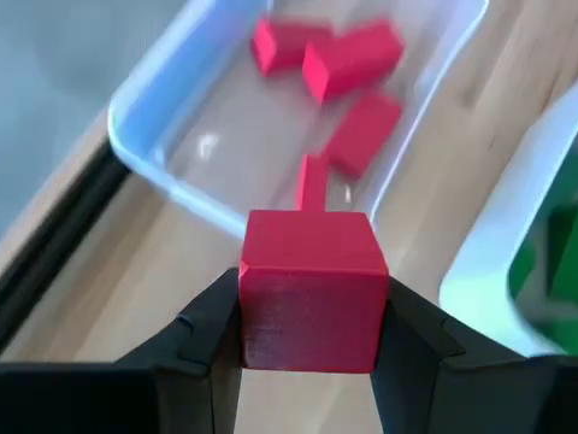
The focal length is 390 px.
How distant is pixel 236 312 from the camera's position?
0.081m

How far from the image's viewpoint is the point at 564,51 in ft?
1.044

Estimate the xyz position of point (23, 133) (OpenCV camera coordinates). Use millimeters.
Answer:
(-785, -248, 1101)

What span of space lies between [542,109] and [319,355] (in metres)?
0.299

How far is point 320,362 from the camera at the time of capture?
0.293ft

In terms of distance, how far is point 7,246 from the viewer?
8.95 inches

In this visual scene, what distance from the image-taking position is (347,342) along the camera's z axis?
8.7cm

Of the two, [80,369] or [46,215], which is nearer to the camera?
[80,369]

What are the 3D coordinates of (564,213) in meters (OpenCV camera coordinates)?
(0.179, -0.002, 0.263)

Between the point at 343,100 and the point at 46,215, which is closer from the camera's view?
the point at 46,215

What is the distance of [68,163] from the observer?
0.809 feet

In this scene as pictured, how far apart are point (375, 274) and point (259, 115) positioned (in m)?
0.216

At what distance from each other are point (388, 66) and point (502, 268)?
0.162 m

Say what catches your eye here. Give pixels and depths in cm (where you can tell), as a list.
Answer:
- red cube (308, 287): 8.1 cm
- red-block tray (167, 163)

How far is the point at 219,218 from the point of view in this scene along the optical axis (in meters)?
0.253

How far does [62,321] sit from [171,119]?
0.472 ft

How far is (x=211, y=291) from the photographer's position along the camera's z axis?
0.285 ft

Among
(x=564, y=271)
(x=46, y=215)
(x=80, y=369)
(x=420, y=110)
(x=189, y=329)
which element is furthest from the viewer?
(x=420, y=110)
